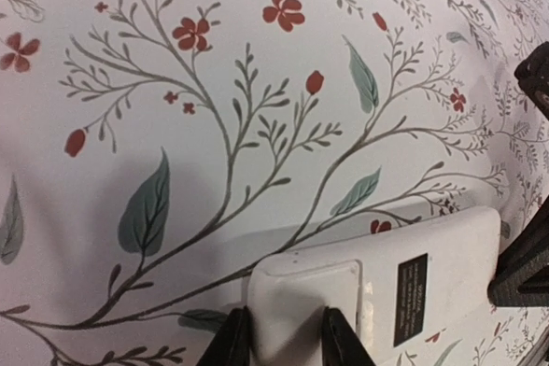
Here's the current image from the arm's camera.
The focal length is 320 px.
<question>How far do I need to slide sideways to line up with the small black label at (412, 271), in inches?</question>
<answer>I'd say 1.8 in to the right.</answer>
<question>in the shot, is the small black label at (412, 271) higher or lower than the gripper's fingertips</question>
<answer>In the shot, the small black label at (412, 271) appears higher than the gripper's fingertips.</answer>
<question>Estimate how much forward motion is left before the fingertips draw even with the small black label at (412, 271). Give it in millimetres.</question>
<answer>17 mm along the approach axis.</answer>
